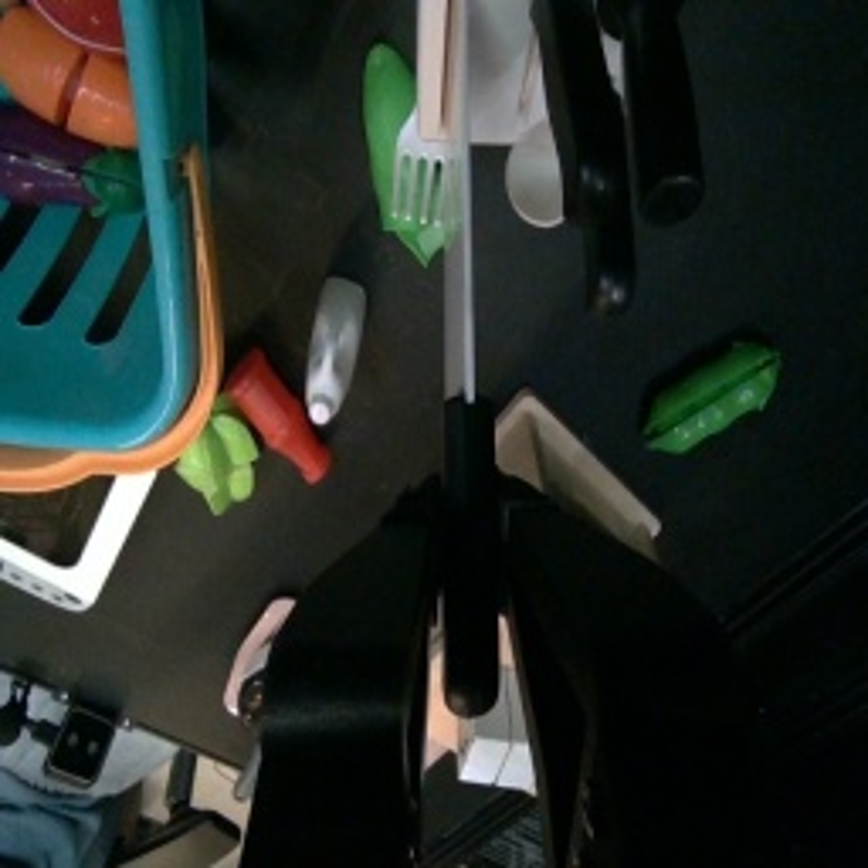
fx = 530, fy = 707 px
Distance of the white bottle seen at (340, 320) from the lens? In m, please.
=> 0.294 m.
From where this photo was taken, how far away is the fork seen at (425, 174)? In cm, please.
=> 27.4 cm.
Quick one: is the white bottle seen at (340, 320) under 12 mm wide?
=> Nope.
